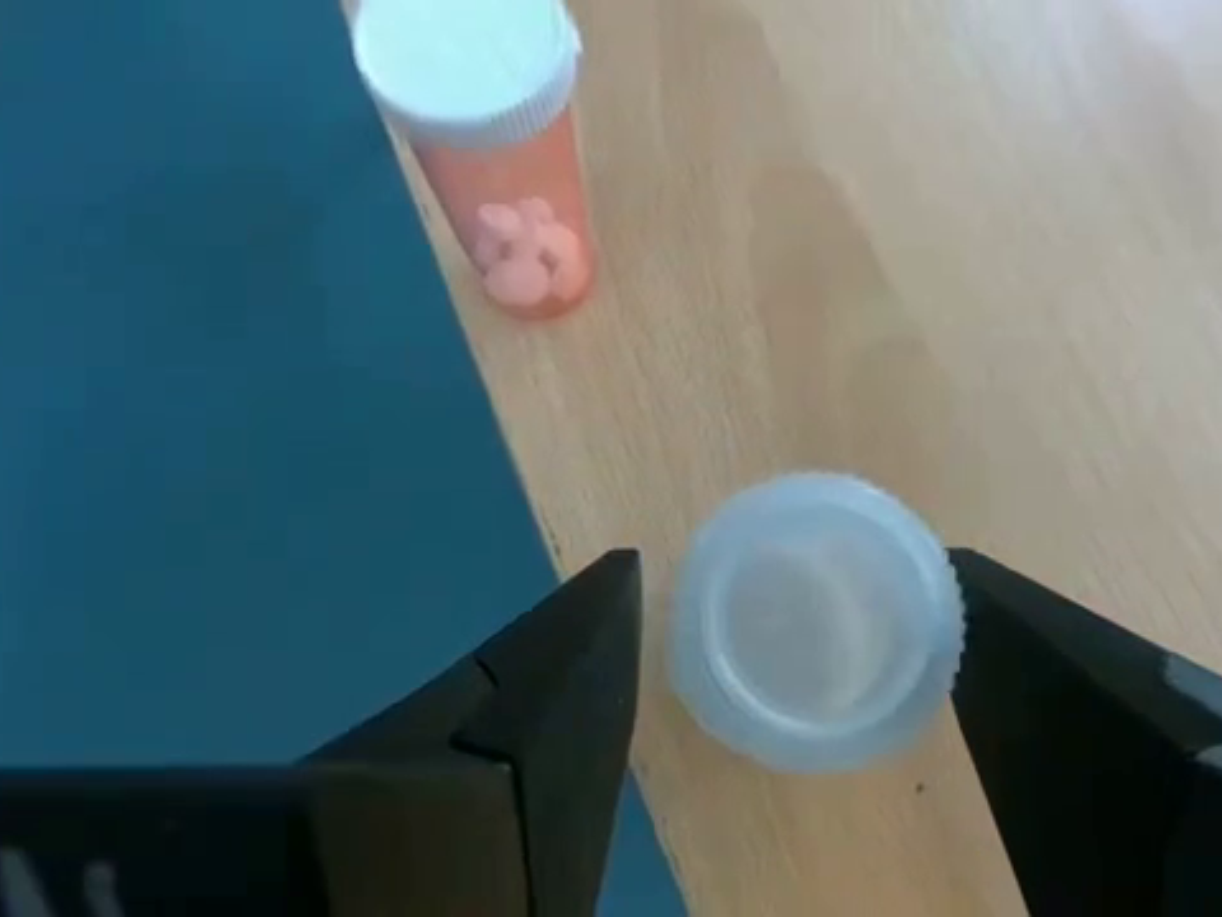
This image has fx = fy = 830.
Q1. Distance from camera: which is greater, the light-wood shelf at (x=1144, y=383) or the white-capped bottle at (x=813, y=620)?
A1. light-wood shelf

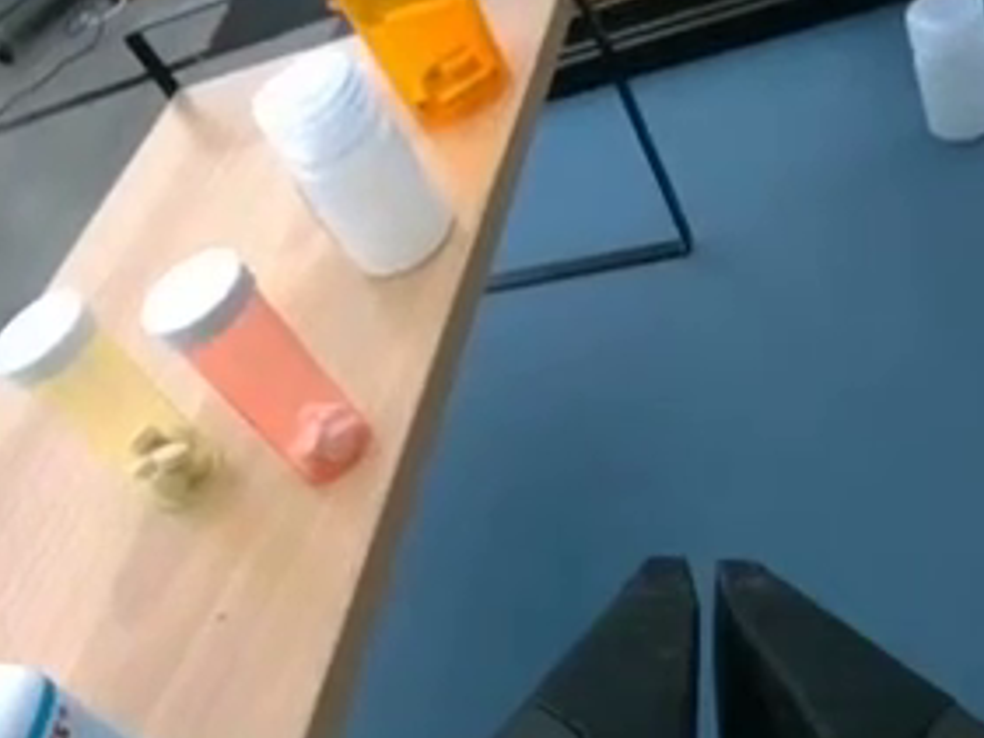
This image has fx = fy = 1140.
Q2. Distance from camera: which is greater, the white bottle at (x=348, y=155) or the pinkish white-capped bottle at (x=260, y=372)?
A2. white bottle

